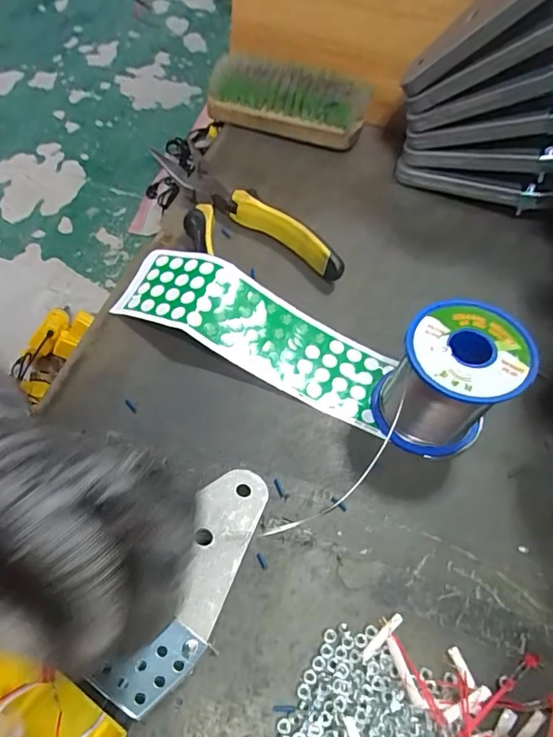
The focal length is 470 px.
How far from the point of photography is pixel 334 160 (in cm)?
47.1

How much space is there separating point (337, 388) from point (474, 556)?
13.1cm

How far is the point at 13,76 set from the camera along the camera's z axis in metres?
1.976

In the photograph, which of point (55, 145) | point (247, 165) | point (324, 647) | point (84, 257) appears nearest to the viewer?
point (324, 647)

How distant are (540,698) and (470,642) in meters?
0.038

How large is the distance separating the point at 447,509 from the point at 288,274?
207 mm

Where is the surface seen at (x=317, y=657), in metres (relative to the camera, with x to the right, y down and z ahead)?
(0.021, 0.149, 0.220)

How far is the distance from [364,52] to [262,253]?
196mm

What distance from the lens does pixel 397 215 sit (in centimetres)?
43.7

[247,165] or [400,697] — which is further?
[247,165]

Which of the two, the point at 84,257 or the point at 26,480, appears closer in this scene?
the point at 26,480

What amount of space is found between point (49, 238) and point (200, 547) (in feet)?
4.996

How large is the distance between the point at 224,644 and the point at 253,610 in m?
0.023

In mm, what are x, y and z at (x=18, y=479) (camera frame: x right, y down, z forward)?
(-83, 35, 135)

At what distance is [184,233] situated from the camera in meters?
0.388

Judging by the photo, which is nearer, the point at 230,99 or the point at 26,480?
the point at 26,480

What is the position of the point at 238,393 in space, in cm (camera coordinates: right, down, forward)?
(-2.7, 2.0, 31.3)

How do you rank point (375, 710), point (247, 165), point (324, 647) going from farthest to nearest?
1. point (247, 165)
2. point (324, 647)
3. point (375, 710)

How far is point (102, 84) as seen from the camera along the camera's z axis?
2104 mm

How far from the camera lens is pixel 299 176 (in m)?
0.439

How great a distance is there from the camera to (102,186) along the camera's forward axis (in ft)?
5.506

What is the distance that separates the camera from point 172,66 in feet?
7.325

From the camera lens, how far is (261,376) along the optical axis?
32.1 centimetres
